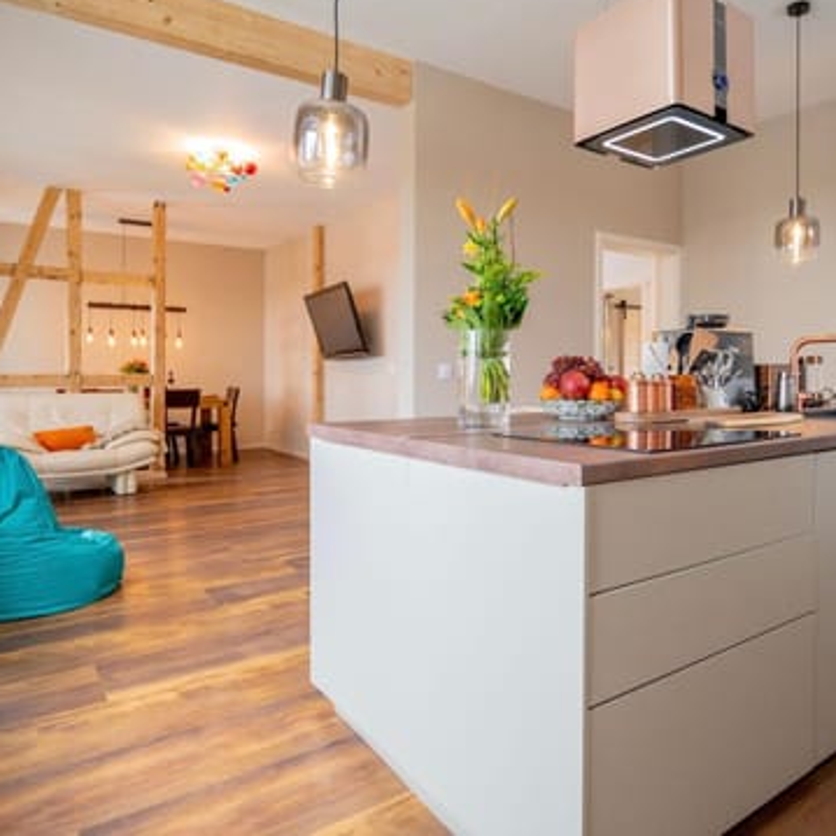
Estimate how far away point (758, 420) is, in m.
2.027
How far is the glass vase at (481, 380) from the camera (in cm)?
187.7
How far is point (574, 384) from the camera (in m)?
1.801
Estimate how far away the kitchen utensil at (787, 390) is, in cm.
248.2
